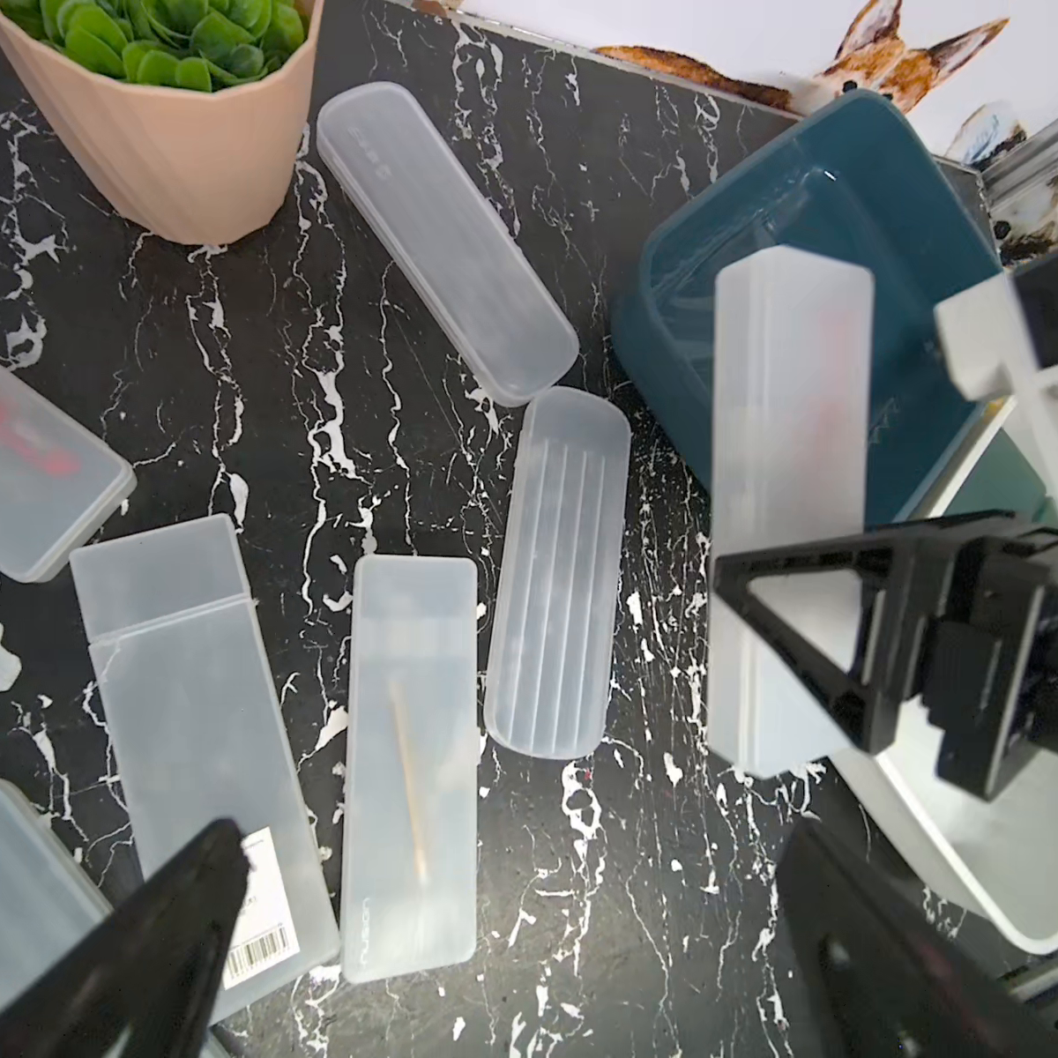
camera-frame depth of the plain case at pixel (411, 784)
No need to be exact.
31 cm.
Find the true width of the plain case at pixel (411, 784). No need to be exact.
7 cm.
